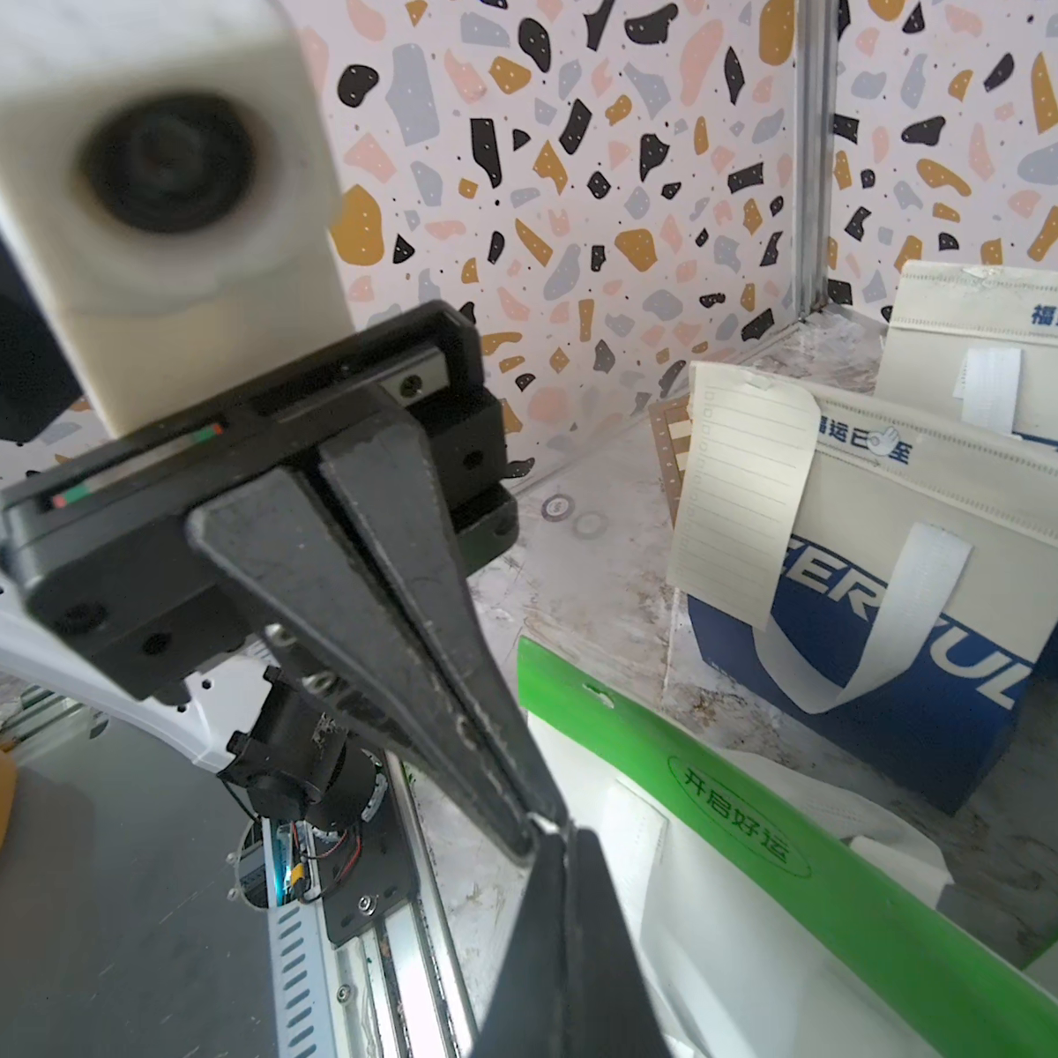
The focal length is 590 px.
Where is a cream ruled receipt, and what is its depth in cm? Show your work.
Position in the image: (755, 413)
Edge pixels: (729, 613), (758, 372)
Apparent size = √((758 − 729)² + (613 − 372)²) = 243 px
Actual size ≈ 13.5 cm
Distance = focal length × actual size / apparent size = 590 × 13.5 / 243 = 32.8 cm
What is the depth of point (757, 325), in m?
0.858
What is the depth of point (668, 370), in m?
0.830
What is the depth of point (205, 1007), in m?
0.433
